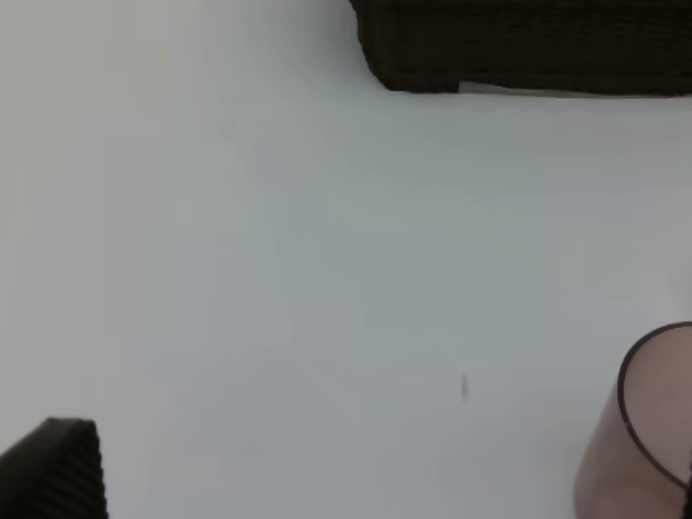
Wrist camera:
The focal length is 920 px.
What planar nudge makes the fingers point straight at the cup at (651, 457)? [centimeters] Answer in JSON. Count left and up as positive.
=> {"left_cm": -8.6, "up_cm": -10.9}
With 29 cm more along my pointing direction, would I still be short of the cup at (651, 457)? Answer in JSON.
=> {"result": false}
